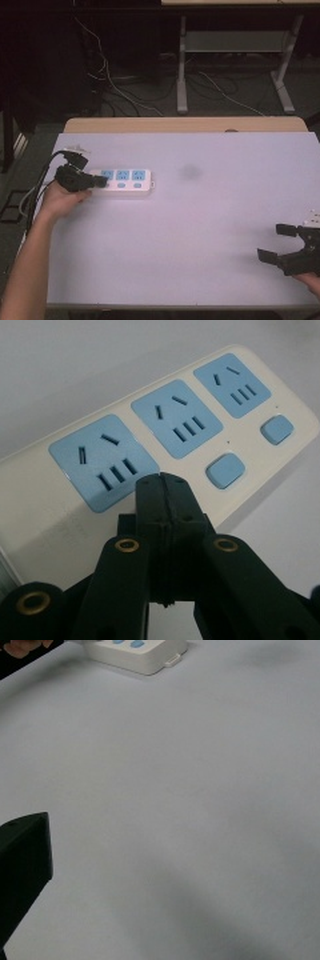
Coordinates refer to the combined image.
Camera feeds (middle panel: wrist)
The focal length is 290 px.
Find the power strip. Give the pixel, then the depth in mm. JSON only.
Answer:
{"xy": [143, 460], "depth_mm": 120}

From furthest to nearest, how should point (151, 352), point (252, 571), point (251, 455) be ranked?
point (151, 352), point (251, 455), point (252, 571)

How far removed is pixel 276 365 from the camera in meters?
0.22

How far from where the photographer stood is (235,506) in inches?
4.97

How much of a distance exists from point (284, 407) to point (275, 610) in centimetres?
13.2

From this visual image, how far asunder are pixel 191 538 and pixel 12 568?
5.9 centimetres

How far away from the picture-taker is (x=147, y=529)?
0.08 metres

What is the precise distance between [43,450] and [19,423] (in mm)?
46

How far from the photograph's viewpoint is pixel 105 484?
0.11 metres

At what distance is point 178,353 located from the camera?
0.643ft

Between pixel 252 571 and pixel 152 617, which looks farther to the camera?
pixel 152 617

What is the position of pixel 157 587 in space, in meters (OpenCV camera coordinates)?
(-0.001, 0.030, 0.082)

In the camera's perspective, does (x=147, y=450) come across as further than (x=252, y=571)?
Yes

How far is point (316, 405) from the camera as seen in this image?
0.21m

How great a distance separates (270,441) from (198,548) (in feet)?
0.29

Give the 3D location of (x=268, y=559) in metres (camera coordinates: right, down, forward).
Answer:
(0.055, 0.041, 0.154)

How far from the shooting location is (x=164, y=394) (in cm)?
13.8

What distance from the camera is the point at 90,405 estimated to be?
0.16 meters
